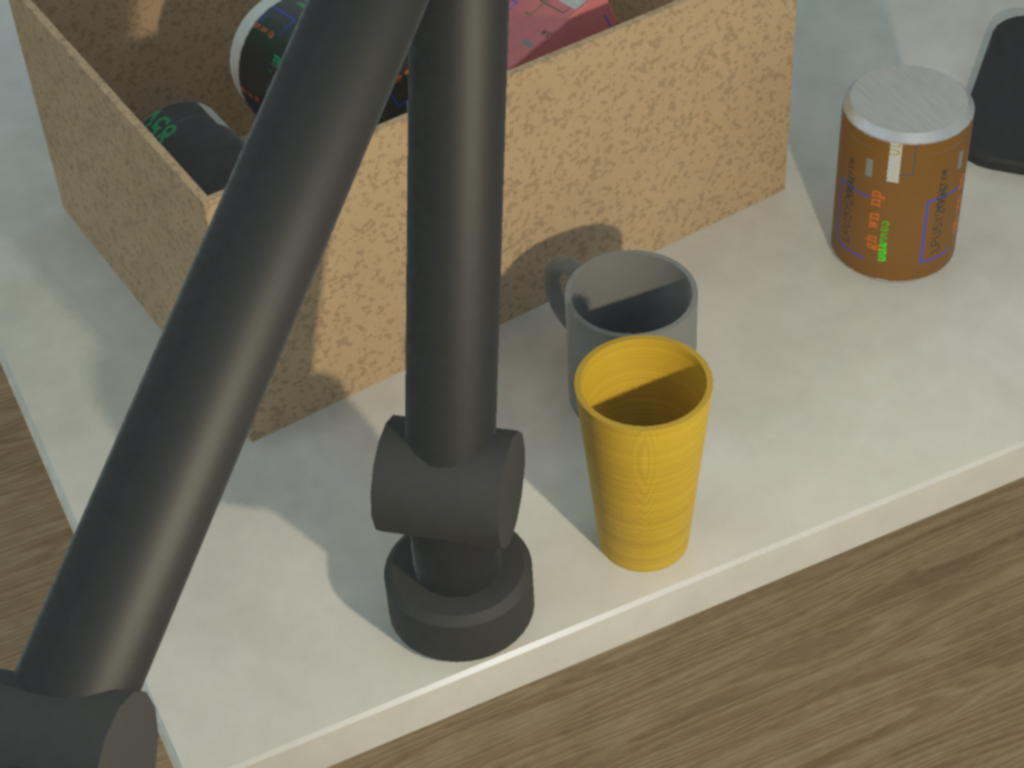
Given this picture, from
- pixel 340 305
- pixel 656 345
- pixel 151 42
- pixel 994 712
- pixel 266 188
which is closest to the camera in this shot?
pixel 266 188

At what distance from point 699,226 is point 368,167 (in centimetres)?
26.4

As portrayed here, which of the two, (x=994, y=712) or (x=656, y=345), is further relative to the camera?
(x=994, y=712)

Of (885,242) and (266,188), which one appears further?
(885,242)

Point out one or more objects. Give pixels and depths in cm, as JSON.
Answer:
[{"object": "can", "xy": [900, 172], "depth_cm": 109.2}]

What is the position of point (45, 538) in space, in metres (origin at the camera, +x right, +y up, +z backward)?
(-0.465, -0.154, -1.931)

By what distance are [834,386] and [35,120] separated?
0.581 meters

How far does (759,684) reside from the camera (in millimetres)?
1760

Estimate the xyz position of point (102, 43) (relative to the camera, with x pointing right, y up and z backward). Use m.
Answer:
(-0.250, 0.208, -1.184)

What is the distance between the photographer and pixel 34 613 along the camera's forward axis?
1.862 metres

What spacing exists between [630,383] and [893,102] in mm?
254

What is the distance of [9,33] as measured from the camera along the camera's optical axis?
1.394 metres

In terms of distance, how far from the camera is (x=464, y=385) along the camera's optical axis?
0.880 metres

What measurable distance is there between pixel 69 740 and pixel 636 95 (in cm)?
57.0

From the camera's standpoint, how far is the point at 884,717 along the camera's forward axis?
1.727 meters

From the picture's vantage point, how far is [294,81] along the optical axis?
731 millimetres

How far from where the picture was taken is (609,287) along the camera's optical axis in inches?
42.63

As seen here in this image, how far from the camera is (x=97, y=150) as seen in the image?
3.623 feet
